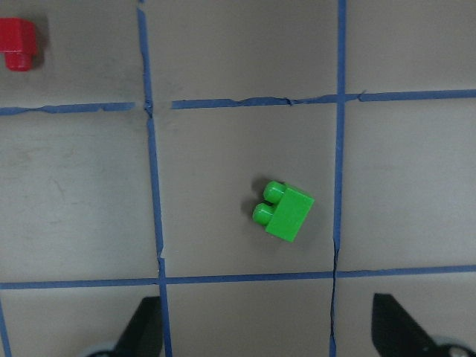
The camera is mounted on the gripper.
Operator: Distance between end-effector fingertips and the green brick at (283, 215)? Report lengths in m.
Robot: Approximately 0.270 metres.
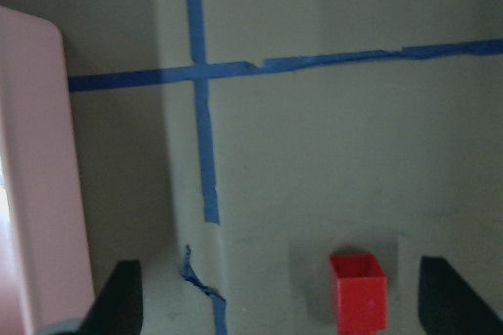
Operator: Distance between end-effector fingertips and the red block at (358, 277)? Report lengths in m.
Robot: Approximately 0.151 metres.
